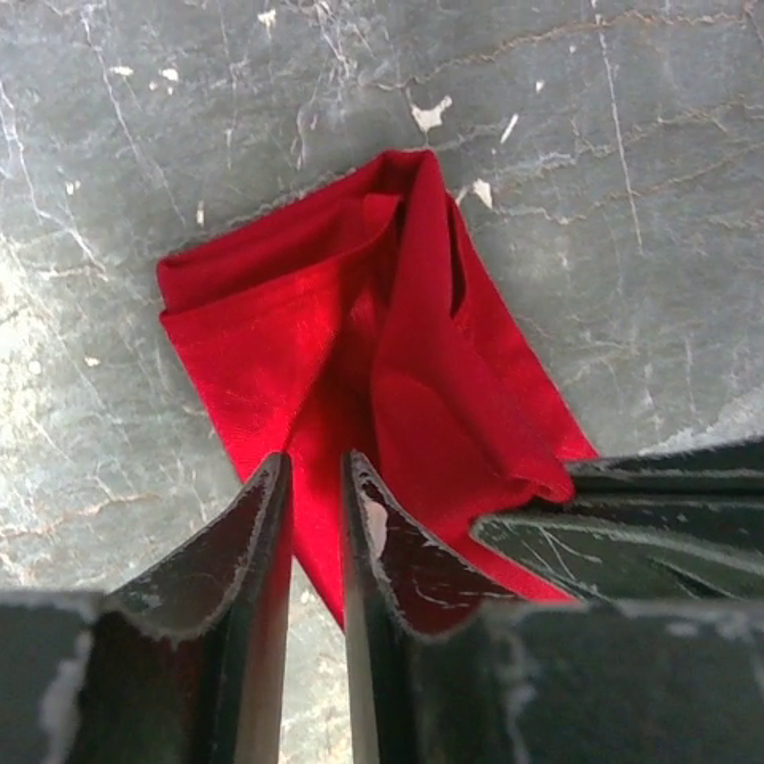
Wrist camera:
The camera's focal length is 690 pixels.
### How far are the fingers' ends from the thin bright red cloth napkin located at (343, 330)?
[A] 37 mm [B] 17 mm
[A]

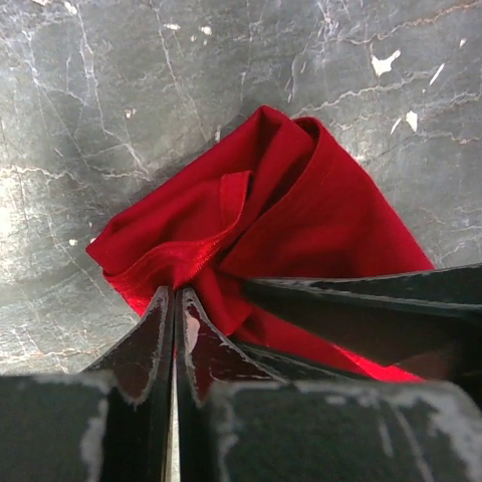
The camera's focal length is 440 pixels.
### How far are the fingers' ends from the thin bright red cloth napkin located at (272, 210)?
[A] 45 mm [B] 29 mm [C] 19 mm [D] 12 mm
[A]

